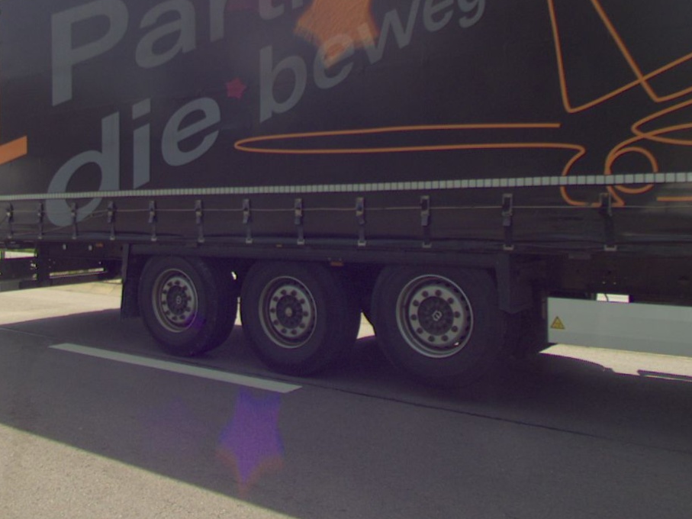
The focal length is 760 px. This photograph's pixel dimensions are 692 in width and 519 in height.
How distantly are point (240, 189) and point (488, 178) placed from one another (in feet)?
7.01

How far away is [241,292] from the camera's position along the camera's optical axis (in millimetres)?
6989

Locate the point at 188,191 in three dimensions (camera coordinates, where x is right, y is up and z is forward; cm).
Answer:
(-144, 60, 677)

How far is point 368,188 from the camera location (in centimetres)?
583

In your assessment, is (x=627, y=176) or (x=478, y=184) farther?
(x=478, y=184)

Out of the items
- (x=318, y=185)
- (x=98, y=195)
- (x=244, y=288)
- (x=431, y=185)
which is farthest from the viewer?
(x=98, y=195)

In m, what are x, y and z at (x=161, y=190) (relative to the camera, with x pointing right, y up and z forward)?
(-1.72, 0.63, 6.93)

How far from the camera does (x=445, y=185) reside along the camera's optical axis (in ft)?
18.1

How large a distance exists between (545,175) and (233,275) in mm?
2989

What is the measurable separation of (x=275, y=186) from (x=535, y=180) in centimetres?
207

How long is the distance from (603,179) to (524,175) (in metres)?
0.48

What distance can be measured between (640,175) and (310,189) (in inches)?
91.8

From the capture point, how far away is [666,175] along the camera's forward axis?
486cm

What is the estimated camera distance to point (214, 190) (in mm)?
6604

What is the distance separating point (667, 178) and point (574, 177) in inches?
19.9

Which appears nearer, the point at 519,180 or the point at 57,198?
the point at 519,180

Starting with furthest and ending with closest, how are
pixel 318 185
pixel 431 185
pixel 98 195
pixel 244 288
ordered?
pixel 98 195
pixel 244 288
pixel 318 185
pixel 431 185

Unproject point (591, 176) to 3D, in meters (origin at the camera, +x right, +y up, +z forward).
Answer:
(1.49, 0.51, 5.06)

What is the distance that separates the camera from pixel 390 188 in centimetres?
574

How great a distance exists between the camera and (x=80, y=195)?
24.8ft

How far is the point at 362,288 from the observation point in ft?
20.1

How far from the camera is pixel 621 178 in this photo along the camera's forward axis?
4959mm
